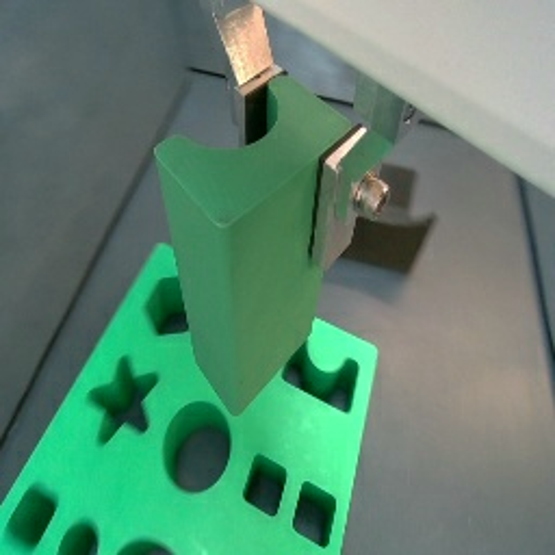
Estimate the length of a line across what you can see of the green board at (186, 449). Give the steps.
True size ≈ 22.7 cm
Endpoints: (70, 393), (343, 525)
Size in pixels = sqrt((343 - 70)^2 + (525 - 393)^2) = 303 px
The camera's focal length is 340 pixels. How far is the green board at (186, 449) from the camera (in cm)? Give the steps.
Depth = focal length * true size / size in pixels = 340 * 22.7 / 303 = 25.5 cm
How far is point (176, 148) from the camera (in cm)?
11.6
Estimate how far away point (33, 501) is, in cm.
25.0
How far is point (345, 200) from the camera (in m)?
0.12
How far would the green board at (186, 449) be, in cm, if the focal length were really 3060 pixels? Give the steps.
Depth = focal length * true size / size in pixels = 3060 * 22.7 / 303 = 229.2 cm
